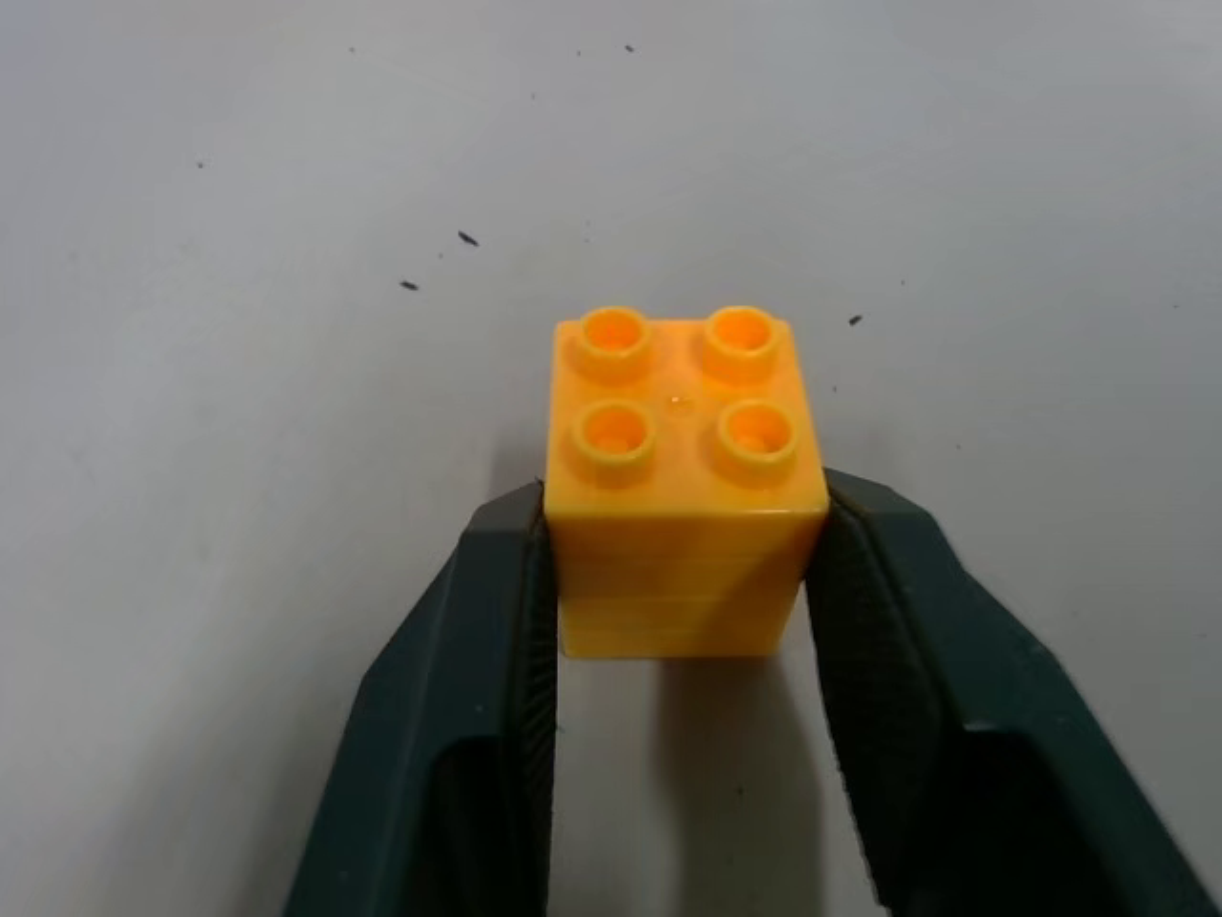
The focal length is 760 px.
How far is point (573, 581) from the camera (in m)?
0.093
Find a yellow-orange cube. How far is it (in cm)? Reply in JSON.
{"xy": [686, 480], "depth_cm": 8.5}
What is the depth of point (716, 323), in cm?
9.5
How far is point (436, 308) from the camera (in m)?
0.145
